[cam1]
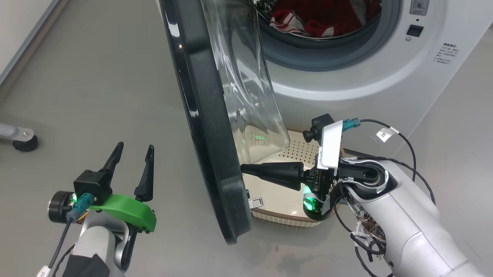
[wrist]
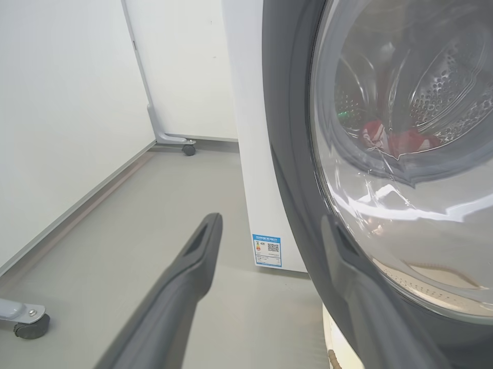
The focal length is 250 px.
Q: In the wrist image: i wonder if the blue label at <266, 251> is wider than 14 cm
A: no
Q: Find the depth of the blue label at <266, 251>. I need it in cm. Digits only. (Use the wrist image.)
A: 57.2
